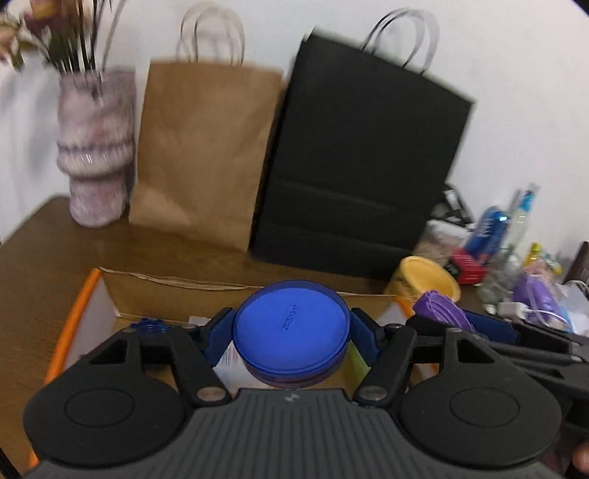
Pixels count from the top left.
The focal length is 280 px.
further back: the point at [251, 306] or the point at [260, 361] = point at [251, 306]
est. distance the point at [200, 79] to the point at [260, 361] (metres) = 0.356
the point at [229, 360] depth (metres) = 0.208
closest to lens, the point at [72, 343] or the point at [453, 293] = point at [72, 343]
